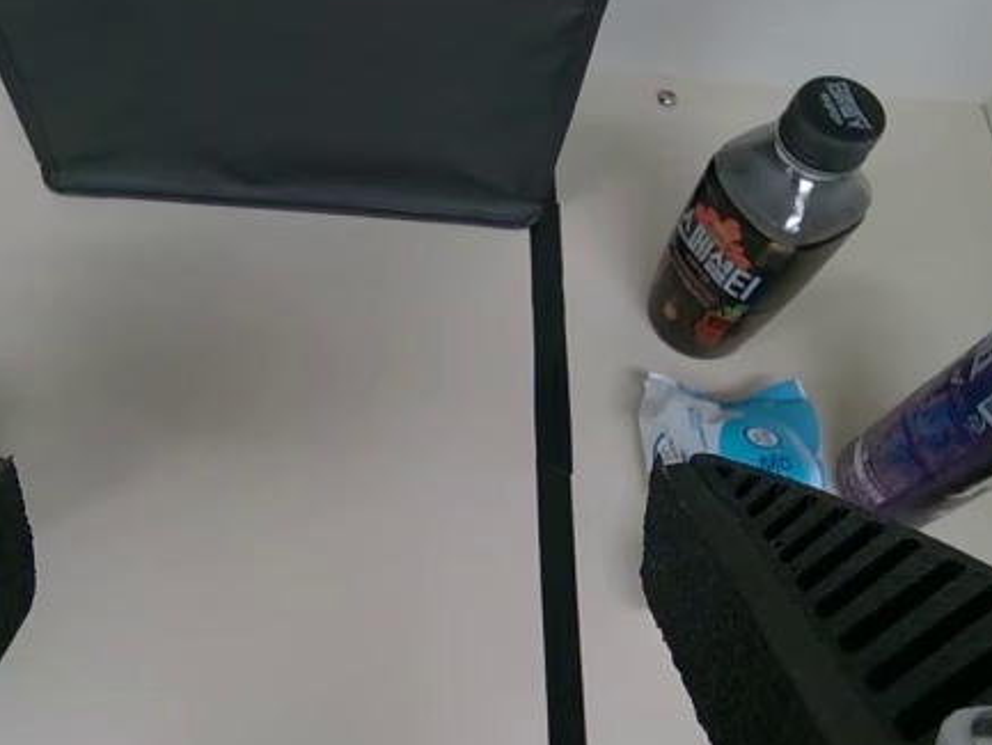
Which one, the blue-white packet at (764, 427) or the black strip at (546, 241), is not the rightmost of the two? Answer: The black strip
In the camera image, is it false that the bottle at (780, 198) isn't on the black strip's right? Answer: Yes
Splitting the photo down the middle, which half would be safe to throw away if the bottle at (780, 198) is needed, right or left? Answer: Left
